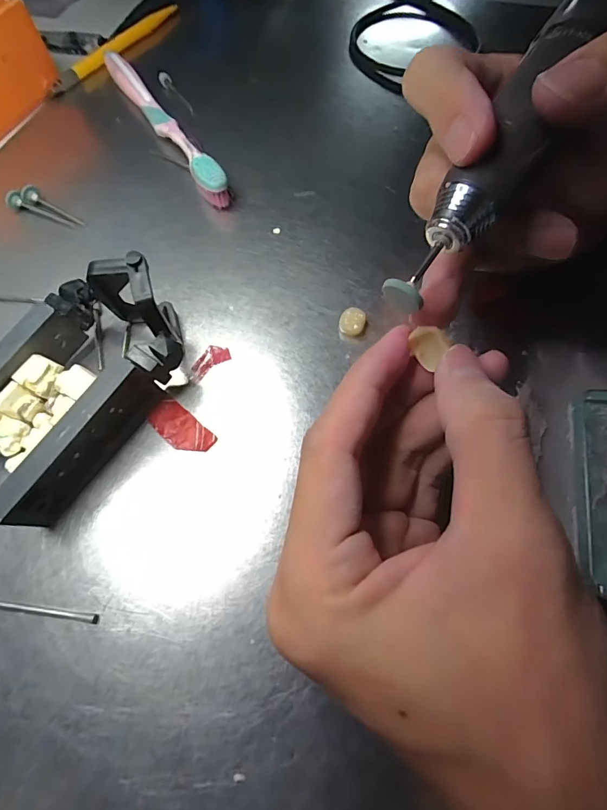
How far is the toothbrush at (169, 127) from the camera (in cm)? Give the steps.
Edges: (110, 52), (229, 207)
Actual size across the line of sight ≈ 12.1 cm
Size in pixels = √((229 - 110)² + (207 - 52)²) = 195 px
Focal length ≈ 430 px
Depth = focal length · actual size / size in pixels = 430 · 12.1 / 195 = 26.7 cm
